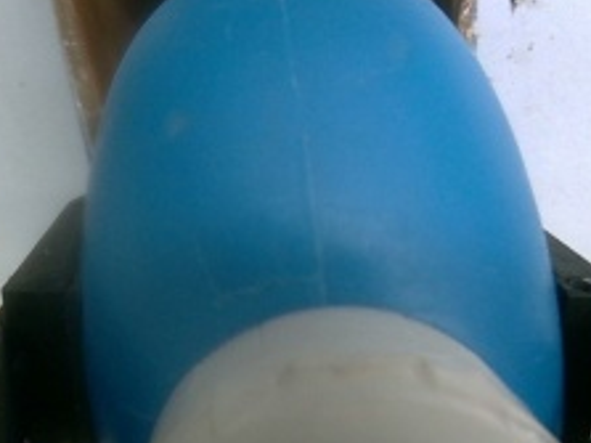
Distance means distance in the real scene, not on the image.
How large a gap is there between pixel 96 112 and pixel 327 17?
83mm

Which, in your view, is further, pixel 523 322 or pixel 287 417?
pixel 523 322

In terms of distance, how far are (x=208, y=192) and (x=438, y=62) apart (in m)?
0.039

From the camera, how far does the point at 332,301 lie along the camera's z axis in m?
0.068

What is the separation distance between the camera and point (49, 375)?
7.7cm

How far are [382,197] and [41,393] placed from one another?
0.054 meters

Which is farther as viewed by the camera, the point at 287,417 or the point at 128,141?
the point at 128,141

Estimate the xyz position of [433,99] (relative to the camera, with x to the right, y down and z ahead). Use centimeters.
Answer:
(1.8, -1.7, 8.0)

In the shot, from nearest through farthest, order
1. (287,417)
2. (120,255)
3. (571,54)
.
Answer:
1. (287,417)
2. (120,255)
3. (571,54)

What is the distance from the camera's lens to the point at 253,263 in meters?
0.069

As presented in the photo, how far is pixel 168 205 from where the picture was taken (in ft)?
0.238

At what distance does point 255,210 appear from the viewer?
0.229 feet

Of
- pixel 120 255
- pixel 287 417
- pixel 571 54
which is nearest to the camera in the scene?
pixel 287 417

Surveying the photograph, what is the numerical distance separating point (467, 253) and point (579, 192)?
0.285m

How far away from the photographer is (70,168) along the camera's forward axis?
309 mm

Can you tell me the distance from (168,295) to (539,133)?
0.955ft

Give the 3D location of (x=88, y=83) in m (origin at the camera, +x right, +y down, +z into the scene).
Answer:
(-0.053, -0.035, 0.140)

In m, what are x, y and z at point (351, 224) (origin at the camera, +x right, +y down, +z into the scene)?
(0.006, 0.000, 0.070)

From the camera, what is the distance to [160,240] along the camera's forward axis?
72 mm

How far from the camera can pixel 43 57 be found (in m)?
0.294

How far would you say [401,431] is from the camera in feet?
0.172

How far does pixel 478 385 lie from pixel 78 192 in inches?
11.47
